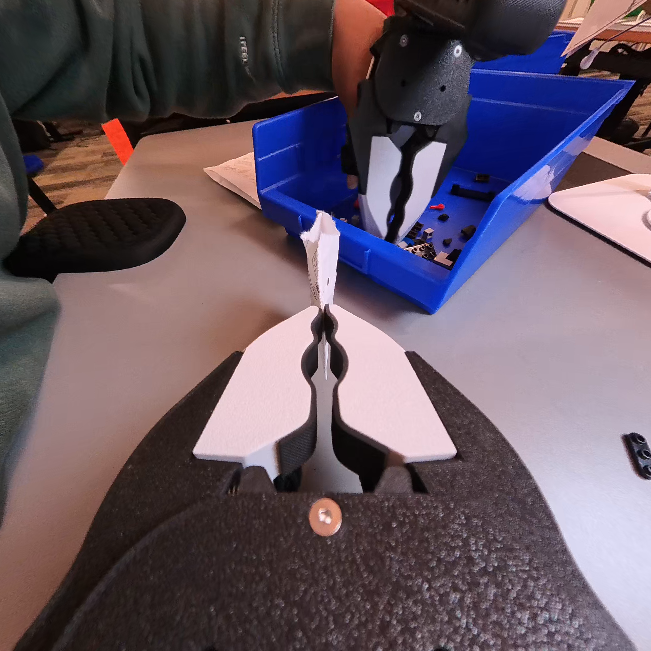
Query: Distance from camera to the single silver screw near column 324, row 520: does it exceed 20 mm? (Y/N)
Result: Y
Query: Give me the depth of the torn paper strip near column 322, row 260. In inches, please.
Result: Around 5.1 in
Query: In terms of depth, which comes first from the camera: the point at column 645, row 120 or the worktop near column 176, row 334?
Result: The worktop near column 176, row 334
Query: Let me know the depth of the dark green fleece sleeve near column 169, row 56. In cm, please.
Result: Around 23.9 cm
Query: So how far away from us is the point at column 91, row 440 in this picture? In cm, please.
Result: Around 17.3 cm
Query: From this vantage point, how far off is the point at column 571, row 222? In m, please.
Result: Around 0.292 m
